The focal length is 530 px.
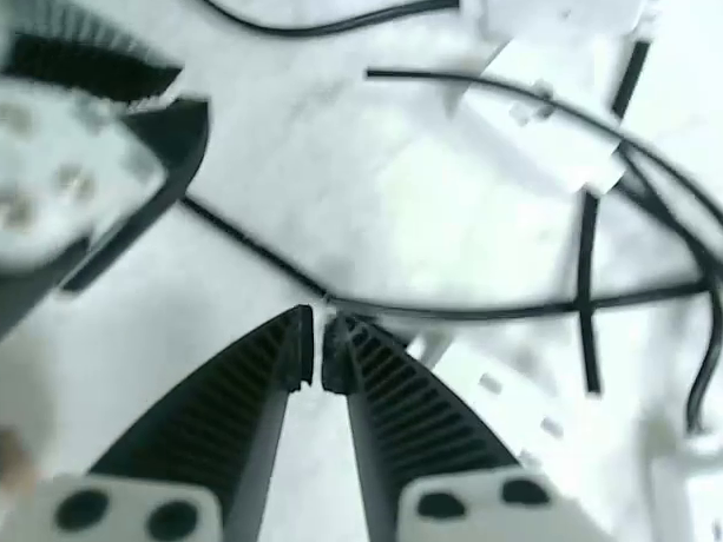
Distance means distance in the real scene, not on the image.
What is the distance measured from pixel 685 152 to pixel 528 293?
0.077 metres

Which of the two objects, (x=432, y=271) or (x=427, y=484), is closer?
(x=427, y=484)

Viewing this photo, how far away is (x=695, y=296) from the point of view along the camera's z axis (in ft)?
0.610

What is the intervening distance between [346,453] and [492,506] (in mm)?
116

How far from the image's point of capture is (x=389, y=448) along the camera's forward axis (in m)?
0.093

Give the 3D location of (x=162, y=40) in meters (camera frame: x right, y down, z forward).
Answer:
(-0.085, -0.098, 0.225)

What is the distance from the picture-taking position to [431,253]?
0.196 m

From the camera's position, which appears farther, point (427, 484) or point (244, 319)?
point (244, 319)

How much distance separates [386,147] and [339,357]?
0.348ft

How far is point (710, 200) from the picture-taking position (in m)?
0.188

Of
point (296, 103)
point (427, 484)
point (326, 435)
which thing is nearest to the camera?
point (427, 484)

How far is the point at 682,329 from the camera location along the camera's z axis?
185 mm

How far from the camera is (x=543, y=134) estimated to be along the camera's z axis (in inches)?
7.85

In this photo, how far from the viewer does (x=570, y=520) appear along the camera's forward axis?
7.5 cm

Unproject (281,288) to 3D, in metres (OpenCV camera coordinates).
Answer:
(-0.030, 0.006, 0.199)

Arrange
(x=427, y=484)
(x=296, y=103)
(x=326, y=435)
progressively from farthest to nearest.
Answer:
(x=296, y=103) → (x=326, y=435) → (x=427, y=484)

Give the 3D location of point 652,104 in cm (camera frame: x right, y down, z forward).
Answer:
(10.7, -6.2, 20.0)

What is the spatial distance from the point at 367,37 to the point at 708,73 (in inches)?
5.08

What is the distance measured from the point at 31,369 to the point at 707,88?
0.273 metres

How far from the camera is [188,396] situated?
101 millimetres

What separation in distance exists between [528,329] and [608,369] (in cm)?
2.8

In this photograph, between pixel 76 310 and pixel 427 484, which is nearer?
pixel 427 484

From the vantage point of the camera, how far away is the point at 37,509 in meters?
0.070
